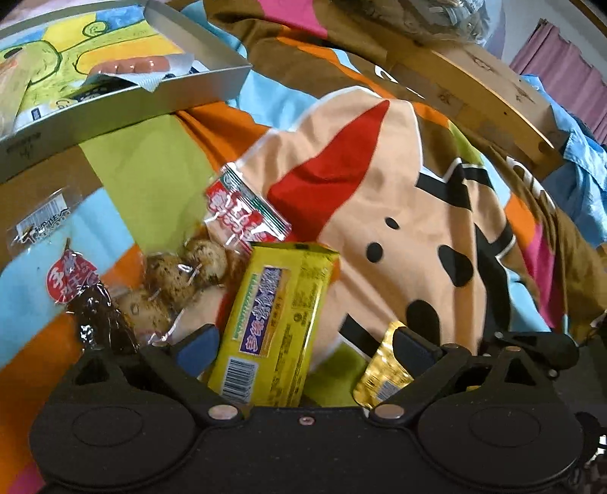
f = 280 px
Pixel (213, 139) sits 19.1 cm from the camera.
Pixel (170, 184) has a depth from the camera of 16.2 cm.
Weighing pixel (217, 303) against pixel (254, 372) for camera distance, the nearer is pixel (254, 372).
